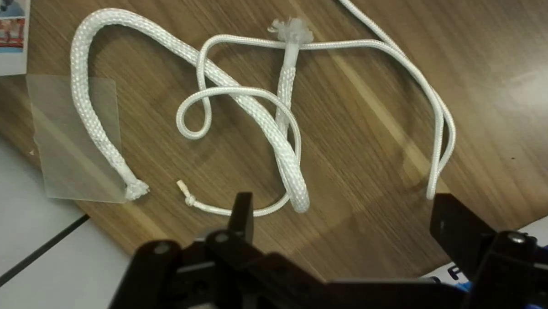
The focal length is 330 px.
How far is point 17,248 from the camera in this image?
0.320m

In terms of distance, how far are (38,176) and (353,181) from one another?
1.117ft

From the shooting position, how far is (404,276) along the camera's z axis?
36.3cm

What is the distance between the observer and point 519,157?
0.315 m

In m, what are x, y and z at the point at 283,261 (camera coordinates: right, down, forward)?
(0.003, 0.031, 0.096)

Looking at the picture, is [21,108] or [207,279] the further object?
[21,108]

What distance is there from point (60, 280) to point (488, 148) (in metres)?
0.435

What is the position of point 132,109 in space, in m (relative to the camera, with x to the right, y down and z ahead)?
(-0.142, -0.045, 0.340)

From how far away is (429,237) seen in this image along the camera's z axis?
34.7 cm

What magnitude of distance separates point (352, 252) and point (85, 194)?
299 millimetres

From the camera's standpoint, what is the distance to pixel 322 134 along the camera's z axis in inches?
12.94

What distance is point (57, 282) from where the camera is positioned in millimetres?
330

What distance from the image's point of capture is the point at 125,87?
0.334 metres

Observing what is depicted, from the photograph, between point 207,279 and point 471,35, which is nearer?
point 207,279

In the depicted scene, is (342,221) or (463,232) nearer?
(463,232)

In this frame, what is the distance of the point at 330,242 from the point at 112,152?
24.6 cm

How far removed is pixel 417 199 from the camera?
13.26 inches

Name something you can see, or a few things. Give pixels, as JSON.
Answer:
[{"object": "thick rope", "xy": [170, 41]}, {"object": "clear sheet", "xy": [73, 145]}, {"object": "thin rope", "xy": [247, 40]}]
